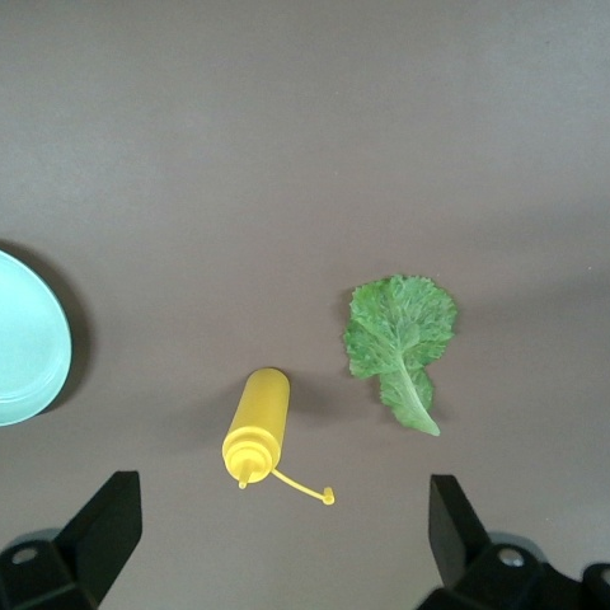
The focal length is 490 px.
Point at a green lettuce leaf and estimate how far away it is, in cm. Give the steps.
Pixel: (399, 331)
Edge pixels: (388, 405), (407, 277)
Apparent span = √((407 - 388)² + (405 - 277)²) = 129 px
True span ≈ 13.6 cm
Distance = focal length × true span / apparent span = 490 × 13.6 / 129 = 51.7 cm
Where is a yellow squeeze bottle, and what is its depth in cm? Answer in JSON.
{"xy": [252, 445], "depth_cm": 38.6}
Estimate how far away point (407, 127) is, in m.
0.463
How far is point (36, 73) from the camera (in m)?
0.449
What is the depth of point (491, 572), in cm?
10.0
